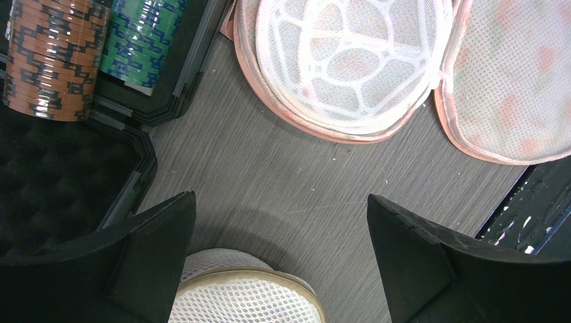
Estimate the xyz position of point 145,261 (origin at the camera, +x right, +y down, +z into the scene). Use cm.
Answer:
(-4.6, 3.2, 9.5)

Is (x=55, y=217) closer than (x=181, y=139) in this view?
Yes

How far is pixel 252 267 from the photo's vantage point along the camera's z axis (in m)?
0.23

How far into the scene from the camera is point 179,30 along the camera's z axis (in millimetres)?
189

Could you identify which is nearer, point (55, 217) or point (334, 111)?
point (55, 217)

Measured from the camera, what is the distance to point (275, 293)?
0.23 m

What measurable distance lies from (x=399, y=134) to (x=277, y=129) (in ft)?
0.37

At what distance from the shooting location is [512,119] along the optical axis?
26.2 cm

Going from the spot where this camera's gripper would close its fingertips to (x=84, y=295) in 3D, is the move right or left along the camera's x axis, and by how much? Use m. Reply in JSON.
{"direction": "left", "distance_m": 0.044}

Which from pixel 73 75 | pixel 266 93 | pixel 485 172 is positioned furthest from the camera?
pixel 485 172

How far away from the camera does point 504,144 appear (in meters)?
0.27

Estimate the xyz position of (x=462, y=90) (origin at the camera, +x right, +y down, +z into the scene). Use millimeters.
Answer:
(156, -64, 254)

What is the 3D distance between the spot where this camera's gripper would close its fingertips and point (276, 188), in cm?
12.3

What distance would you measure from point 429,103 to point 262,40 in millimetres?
159

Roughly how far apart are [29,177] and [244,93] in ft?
0.53

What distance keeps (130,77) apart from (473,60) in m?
0.27

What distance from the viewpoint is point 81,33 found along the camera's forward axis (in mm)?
151

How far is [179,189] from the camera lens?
266 mm

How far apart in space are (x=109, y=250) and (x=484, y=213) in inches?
13.00

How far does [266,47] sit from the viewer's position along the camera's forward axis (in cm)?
22.5

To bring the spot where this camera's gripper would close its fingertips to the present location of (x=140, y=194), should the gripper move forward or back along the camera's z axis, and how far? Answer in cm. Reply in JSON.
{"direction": "forward", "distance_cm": 5.8}

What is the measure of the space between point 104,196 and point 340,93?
0.639 feet

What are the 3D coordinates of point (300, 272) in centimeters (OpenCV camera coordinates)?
(1.6, 11.1, 29.4)

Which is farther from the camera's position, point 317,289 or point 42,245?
point 317,289

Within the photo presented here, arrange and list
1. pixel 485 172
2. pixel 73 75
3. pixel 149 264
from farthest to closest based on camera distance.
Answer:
pixel 485 172, pixel 73 75, pixel 149 264

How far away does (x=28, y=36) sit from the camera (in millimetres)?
143

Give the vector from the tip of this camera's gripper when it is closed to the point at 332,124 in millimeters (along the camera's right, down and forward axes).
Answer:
(42, -49, 90)
